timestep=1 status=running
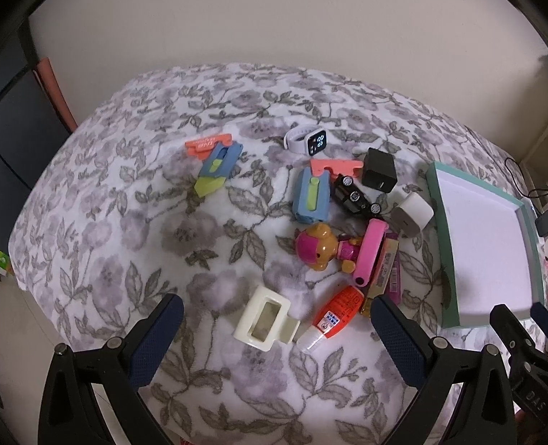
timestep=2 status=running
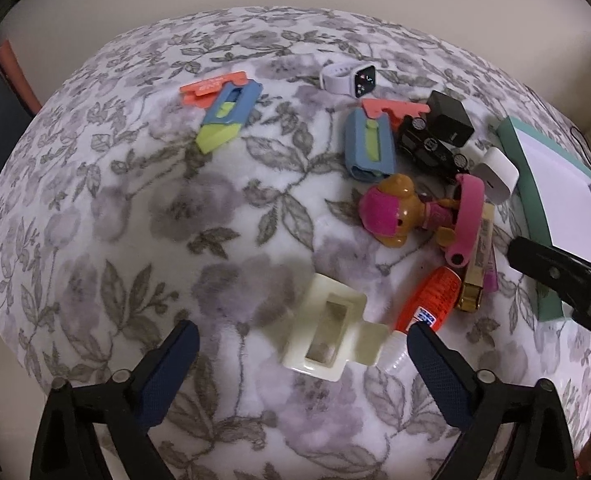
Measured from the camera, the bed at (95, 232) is 170 millimeters away.
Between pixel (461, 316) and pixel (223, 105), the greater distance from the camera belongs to pixel (223, 105).
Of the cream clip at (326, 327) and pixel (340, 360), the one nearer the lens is pixel (340, 360).
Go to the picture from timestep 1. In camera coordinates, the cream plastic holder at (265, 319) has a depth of 183 millimeters.
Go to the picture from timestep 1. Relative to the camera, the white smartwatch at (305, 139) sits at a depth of 269 millimeters.
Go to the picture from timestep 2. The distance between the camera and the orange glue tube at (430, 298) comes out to 134 millimeters.
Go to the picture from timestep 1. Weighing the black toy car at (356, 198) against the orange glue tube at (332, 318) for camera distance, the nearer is the orange glue tube.
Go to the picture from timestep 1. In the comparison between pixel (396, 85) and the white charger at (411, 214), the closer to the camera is the white charger at (411, 214).
